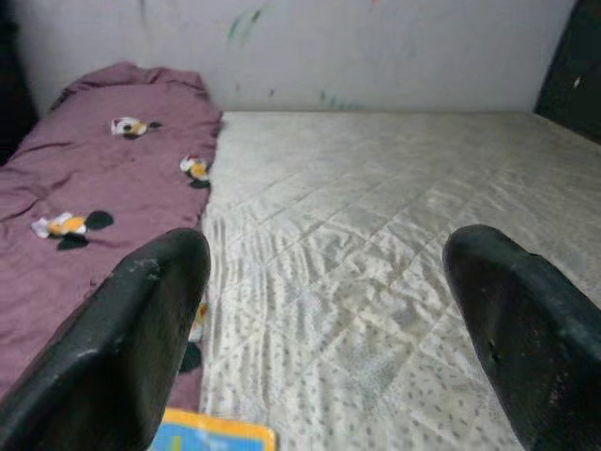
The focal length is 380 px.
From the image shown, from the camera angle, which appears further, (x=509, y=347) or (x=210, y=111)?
(x=210, y=111)

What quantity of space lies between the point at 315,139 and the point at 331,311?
2.257ft

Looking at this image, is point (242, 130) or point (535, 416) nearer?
point (535, 416)

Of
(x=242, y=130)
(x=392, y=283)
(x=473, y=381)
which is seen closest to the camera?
(x=473, y=381)

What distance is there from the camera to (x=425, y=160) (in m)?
1.057

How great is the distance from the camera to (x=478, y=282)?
85 mm

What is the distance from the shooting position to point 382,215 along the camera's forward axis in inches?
31.59

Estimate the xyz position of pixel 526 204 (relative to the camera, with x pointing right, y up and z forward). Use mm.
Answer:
(512, 50, 881)

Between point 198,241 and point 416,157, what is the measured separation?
1.053m

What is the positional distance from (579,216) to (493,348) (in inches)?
37.59

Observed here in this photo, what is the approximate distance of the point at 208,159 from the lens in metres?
0.957

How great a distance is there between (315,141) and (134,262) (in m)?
1.084

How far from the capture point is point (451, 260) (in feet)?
0.323

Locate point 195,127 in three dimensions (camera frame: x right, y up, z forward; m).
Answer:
(-0.300, 0.273, 1.058)

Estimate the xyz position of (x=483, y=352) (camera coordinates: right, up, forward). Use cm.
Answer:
(4.0, -2.8, 8.5)

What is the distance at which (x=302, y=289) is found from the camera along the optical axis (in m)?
0.606

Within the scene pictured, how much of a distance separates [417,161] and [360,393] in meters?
0.739

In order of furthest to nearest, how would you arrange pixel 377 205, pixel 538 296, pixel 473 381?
pixel 377 205, pixel 473 381, pixel 538 296

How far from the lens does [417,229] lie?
0.764m

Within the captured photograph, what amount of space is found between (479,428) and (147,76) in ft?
4.010

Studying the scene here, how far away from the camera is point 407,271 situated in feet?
2.151

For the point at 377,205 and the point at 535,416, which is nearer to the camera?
the point at 535,416

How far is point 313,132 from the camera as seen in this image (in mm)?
1193
